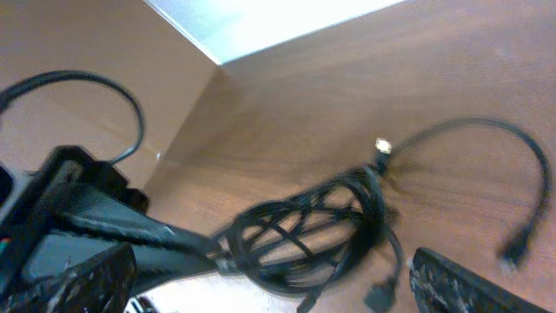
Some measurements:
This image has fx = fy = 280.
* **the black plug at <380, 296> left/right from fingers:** Right 0.113 m
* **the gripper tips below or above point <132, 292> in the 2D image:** Above
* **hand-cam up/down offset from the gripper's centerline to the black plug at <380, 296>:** Down 0.193 m
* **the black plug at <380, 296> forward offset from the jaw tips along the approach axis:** 0.142 m
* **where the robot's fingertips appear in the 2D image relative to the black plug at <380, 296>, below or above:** Above
